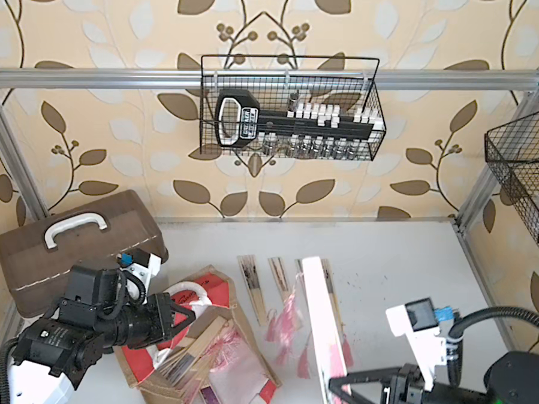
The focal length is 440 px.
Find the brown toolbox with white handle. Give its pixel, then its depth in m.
(41, 255), 0.895 m
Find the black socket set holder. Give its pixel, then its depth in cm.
(240, 121), 85.4 cm
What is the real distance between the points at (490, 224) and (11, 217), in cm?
124.2
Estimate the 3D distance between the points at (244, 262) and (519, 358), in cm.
77.3
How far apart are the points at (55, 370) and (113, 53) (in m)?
0.70
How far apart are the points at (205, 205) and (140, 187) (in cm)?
18.3
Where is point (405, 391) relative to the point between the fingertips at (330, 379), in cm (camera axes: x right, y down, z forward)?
5.3, -1.2, -8.8
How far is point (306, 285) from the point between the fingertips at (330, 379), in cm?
11.5
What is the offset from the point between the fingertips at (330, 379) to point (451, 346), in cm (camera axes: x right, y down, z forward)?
11.1, -5.0, -6.1
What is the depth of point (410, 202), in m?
1.21
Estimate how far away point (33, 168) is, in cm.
113.4
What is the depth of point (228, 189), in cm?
118.9
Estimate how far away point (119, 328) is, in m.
0.60
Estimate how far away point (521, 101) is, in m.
0.98
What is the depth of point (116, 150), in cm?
108.4
